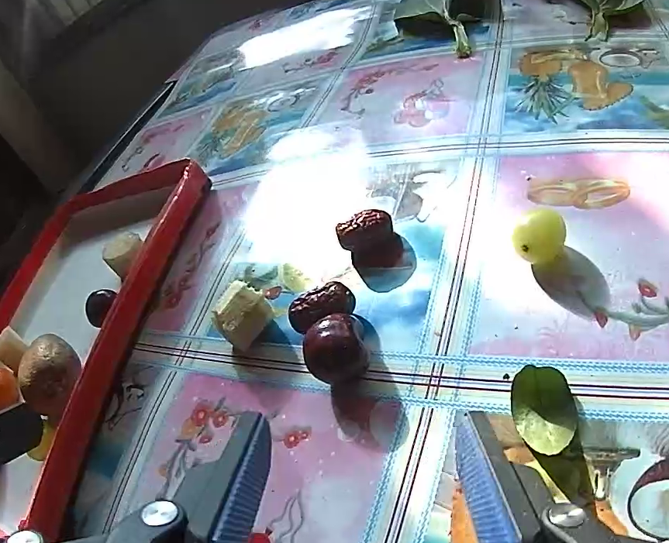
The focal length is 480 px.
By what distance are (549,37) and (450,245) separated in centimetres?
23.7

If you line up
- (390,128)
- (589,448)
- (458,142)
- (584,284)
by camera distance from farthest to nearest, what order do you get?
(390,128) > (458,142) > (584,284) > (589,448)

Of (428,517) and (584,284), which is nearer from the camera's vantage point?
(428,517)

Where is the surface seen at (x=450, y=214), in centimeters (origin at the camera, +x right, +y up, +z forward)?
(5.9, 3.0, 24.1)

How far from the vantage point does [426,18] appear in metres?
0.405

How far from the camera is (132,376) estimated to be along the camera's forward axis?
0.861 feet

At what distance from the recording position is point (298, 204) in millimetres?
299

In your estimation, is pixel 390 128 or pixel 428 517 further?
pixel 390 128

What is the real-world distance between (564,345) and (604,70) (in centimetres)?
22.3

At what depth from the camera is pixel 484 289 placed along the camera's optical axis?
0.665 feet

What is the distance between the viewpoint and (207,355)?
24.8 cm

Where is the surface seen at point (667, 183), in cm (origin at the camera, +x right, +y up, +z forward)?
(16.5, 4.7, 19.3)

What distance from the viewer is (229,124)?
0.439 m

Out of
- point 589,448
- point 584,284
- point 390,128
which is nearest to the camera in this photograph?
point 589,448

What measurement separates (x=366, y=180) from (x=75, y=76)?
194.9 cm

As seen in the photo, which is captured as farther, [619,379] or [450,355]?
[450,355]

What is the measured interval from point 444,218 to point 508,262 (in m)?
0.047

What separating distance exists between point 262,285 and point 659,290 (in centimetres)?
20.1

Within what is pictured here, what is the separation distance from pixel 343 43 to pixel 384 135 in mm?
218

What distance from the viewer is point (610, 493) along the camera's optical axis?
127 millimetres

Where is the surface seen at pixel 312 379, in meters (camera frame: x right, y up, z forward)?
(-0.010, -0.048, 0.209)

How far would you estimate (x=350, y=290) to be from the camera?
9.22 inches

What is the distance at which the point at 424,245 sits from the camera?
23.4cm
